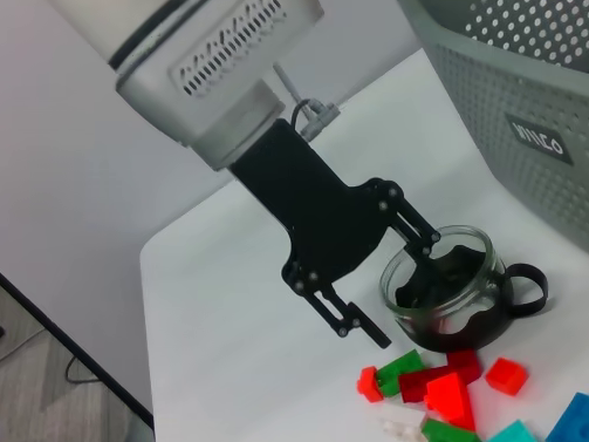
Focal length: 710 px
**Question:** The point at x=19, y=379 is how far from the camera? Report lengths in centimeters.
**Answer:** 256.7 centimetres

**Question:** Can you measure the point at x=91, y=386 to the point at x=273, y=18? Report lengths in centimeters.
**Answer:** 208.8 centimetres

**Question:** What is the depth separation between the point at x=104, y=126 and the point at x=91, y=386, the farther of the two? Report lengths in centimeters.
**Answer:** 145.7 centimetres

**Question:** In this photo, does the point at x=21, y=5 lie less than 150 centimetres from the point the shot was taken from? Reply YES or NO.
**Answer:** YES

